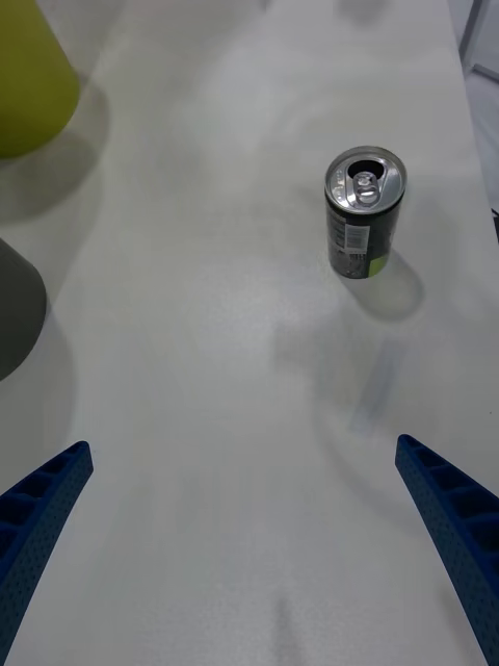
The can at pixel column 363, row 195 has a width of 4.7 cm.
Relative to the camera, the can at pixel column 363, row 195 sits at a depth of 26.6 cm.
